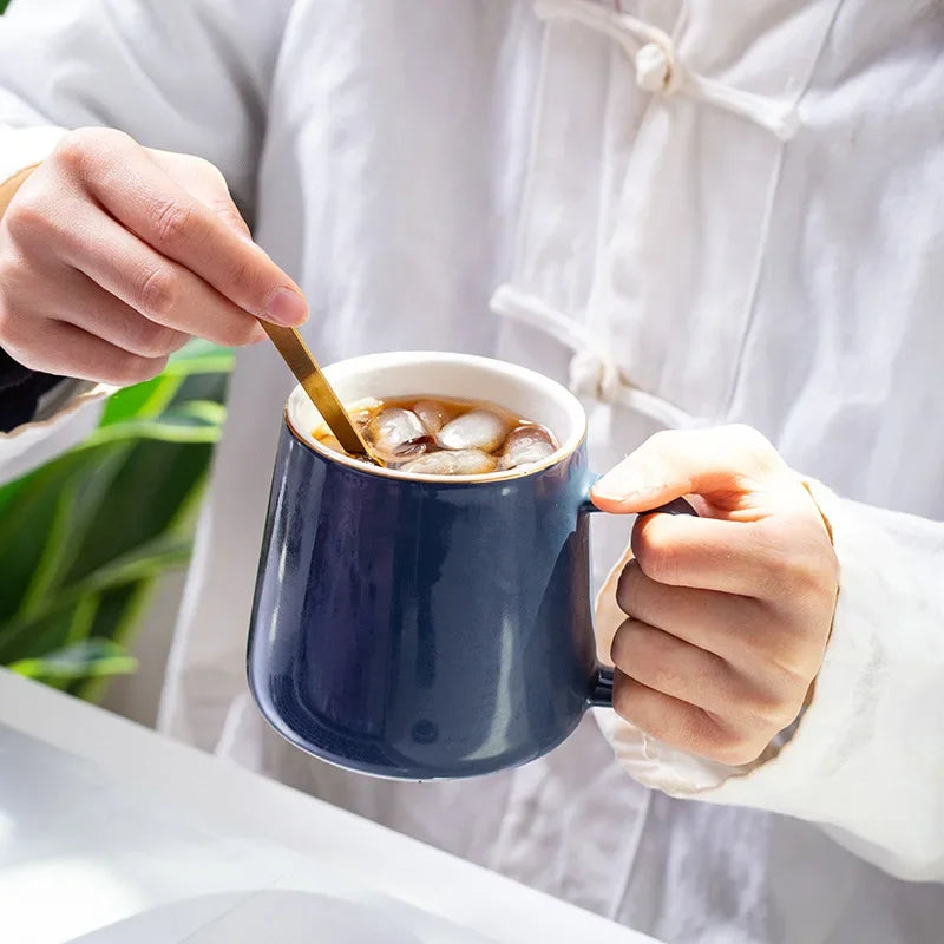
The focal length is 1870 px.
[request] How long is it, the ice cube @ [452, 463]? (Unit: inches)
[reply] 1.1 inches.
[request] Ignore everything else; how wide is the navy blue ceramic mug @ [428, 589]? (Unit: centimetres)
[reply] 8.9 centimetres.
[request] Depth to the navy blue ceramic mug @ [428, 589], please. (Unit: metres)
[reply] 0.497 metres.
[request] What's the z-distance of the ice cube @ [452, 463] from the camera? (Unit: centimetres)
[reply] 52.4 centimetres.
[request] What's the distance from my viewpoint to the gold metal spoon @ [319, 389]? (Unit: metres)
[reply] 0.522 metres.
